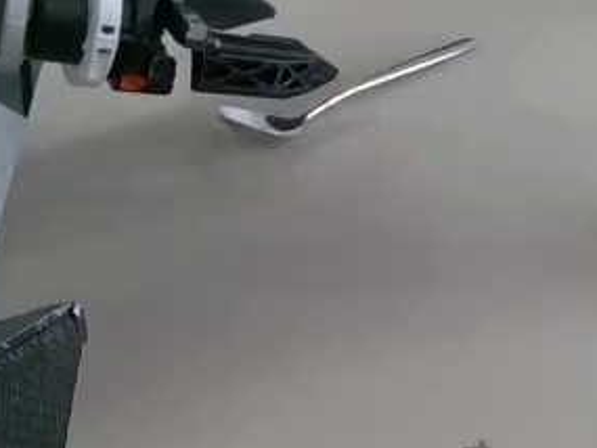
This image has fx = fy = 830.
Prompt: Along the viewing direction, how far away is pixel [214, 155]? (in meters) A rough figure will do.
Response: Somewhere near 0.42 m.

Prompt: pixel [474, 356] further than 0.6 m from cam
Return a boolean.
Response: False

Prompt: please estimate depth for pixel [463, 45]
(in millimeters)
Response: 481 mm from the camera.

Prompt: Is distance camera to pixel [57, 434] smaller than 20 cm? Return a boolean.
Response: True

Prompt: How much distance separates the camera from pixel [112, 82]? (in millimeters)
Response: Approximately 367 mm.

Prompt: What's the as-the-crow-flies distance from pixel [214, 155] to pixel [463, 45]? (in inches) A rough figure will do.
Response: That's roughly 7 in.

